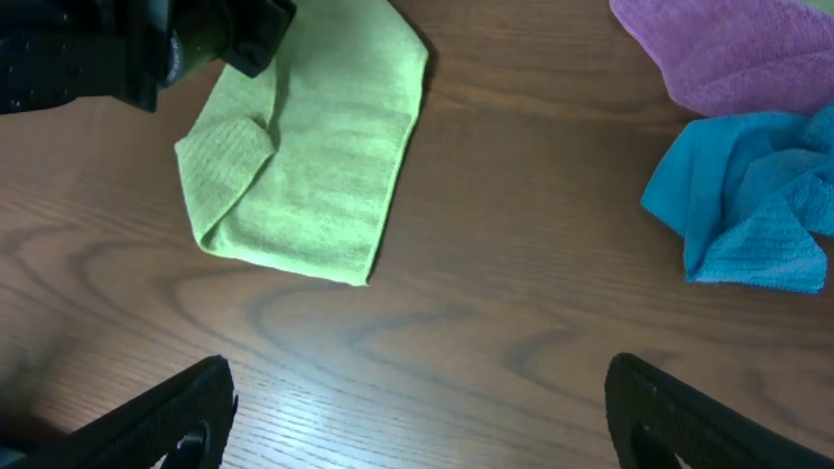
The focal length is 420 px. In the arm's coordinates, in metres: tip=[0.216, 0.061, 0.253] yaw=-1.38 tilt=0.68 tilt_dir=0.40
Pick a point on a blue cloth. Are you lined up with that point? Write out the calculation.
Blue cloth: at (739, 190)
Where the gripper would land if lowered vertically: (468, 349)
Gap right in the picture ~ 0.192 m
Gap up in the picture ~ 0.109 m
Picture right, in the arm's axes = (cos(yaw), sin(yaw)) = (cos(-1.38), sin(-1.38)) = (0.190, -0.982)
Picture up, in the arm's axes = (-sin(yaw), cos(yaw)) = (0.982, 0.190)
Move = gap right * picture right + gap up * picture up = 0.192 * (0.190, -0.982) + 0.109 * (0.982, 0.190) = (0.144, -0.168) m
New position = tip + move = (0.216, 0.061) + (0.144, -0.168) = (0.360, -0.107) m
Distance to move = sqrt(0.144**2 + (-0.168)**2) = 0.221 m
Lined up (within 0.02 m)? 0.221 >= 0.02, so no
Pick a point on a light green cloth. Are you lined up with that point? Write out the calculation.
Light green cloth: at (291, 150)
Where the gripper would land if lowered vertically: (468, 349)
Gap right in the picture ~ -0.168 m
Gap up in the picture ~ 0.186 m
Picture right, in the arm's axes = (cos(yaw), sin(yaw)) = (cos(-1.38), sin(-1.38)) = (0.190, -0.982)
Picture up, in the arm's axes = (-sin(yaw), cos(yaw)) = (0.982, 0.190)
Move = gap right * picture right + gap up * picture up = -0.168 * (0.190, -0.982) + 0.186 * (0.982, 0.190) = (0.151, 0.200) m
New position = tip + move = (0.216, 0.061) + (0.151, 0.200) = (0.367, 0.261) m
Distance to move = sqrt(0.151**2 + 0.200**2) = 0.251 m
Lined up (within 0.02 m)? 0.251 >= 0.02, so no
